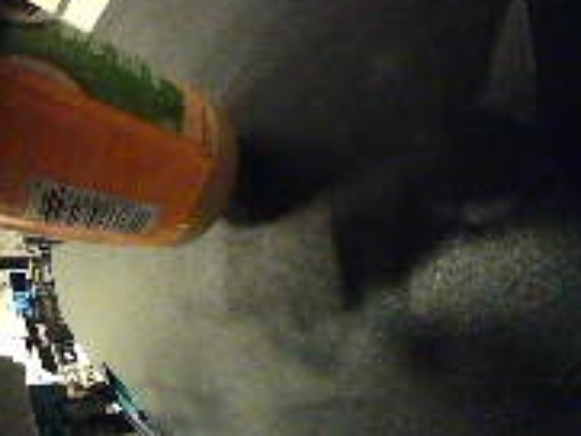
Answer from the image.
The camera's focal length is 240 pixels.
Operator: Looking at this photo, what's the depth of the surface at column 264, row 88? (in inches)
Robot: 4.6 inches
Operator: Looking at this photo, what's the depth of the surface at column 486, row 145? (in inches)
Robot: 2.8 inches
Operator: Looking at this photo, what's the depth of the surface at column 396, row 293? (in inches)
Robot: 3.5 inches
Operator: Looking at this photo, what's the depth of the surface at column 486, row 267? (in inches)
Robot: 2.8 inches
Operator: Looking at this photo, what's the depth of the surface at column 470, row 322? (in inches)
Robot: 2.9 inches
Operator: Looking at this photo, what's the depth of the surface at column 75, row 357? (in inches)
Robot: 107.9 inches
